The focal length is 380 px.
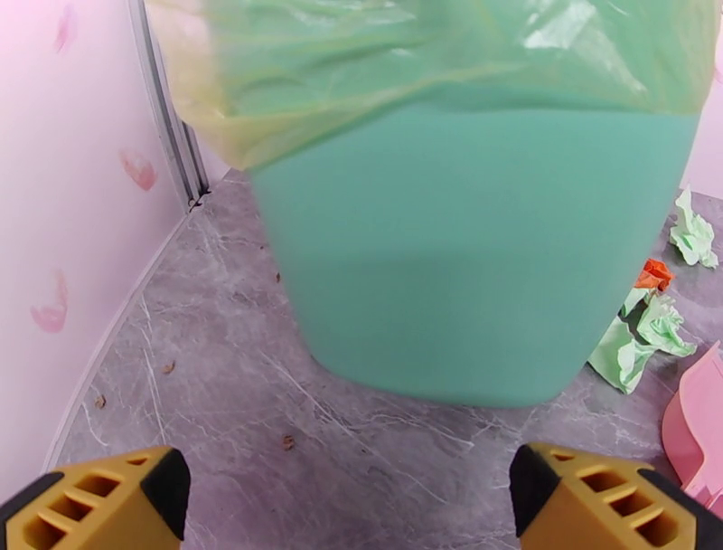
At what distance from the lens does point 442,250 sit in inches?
4.77

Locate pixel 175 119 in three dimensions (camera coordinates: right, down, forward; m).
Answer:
(-0.221, -0.202, 0.402)

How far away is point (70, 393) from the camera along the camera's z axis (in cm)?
26.2

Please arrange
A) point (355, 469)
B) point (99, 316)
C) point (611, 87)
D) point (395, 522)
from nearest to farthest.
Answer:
point (611, 87), point (395, 522), point (355, 469), point (99, 316)

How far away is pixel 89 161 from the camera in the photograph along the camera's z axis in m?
0.29

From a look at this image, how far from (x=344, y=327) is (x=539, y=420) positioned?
5.01 inches

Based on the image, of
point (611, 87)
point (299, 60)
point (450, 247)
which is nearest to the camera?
point (611, 87)

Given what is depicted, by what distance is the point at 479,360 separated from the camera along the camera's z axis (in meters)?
0.16

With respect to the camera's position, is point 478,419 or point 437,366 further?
point 478,419

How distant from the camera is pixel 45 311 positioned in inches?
9.71

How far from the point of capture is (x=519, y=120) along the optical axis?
0.08 meters

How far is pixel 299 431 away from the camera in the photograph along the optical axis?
0.663 feet

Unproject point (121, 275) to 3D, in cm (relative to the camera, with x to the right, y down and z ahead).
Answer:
(-25.0, -0.8, 35.4)

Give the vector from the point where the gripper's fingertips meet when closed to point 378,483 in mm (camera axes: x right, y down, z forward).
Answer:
(10, 55, 86)

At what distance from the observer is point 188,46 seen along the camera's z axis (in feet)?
0.31

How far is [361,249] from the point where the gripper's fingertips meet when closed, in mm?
75

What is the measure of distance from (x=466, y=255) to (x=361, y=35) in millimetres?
74

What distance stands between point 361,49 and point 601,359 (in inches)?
8.72

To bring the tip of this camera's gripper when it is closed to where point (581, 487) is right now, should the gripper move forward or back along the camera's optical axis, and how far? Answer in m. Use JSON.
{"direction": "back", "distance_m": 0.028}

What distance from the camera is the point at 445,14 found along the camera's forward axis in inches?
2.54

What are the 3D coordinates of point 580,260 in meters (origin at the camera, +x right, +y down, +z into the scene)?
(0.074, -0.007, 0.108)

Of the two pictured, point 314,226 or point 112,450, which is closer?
point 314,226

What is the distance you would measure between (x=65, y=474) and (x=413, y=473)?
0.16 m

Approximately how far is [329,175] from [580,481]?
0.11 m

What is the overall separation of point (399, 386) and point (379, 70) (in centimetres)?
16.1

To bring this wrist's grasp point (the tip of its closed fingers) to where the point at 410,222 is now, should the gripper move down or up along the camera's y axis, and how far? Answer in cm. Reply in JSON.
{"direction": "up", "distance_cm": 6.7}
